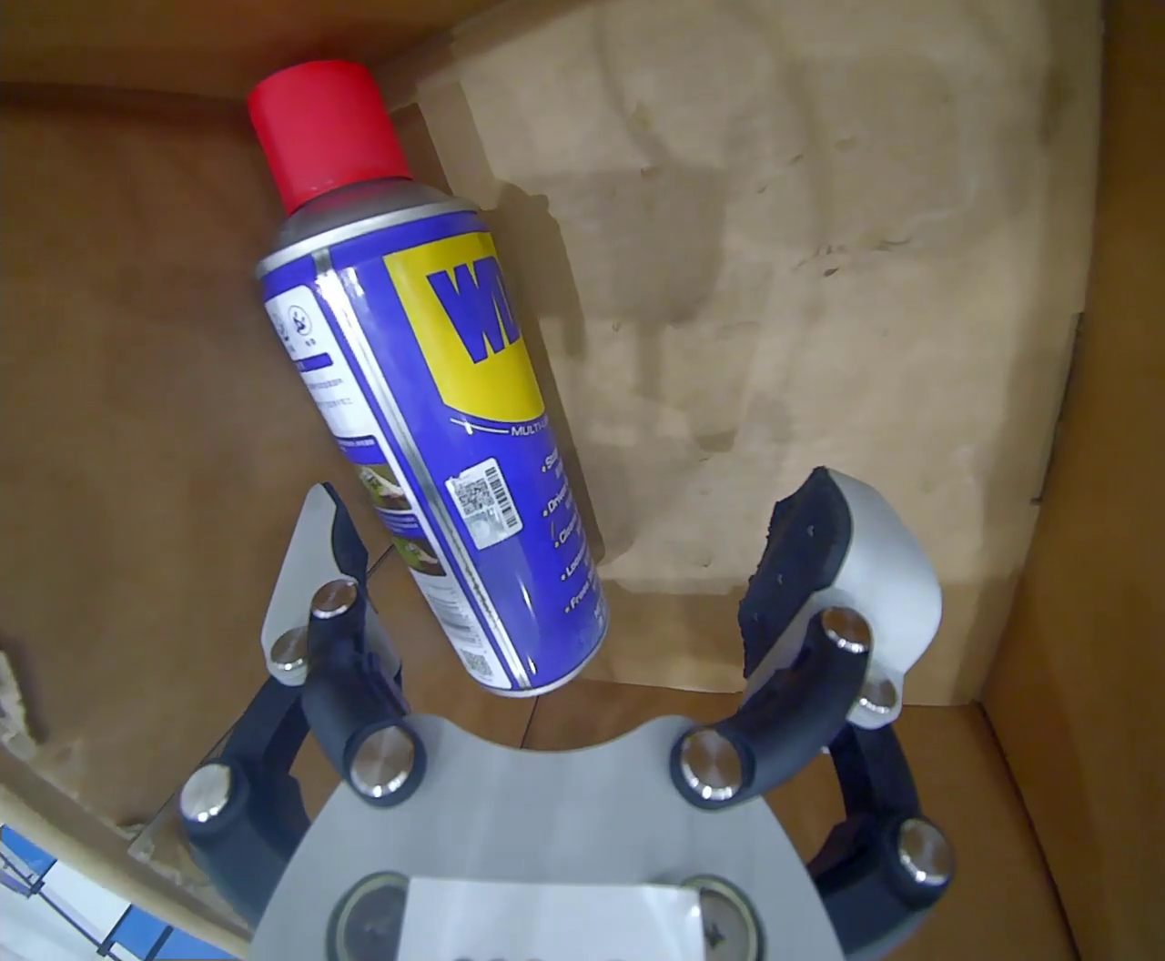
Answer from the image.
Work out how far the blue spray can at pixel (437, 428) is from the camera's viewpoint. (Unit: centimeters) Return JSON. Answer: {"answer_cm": 11.1}
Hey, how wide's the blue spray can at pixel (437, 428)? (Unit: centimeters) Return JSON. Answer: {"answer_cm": 5.8}
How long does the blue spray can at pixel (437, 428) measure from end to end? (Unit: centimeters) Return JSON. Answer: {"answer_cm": 18.9}
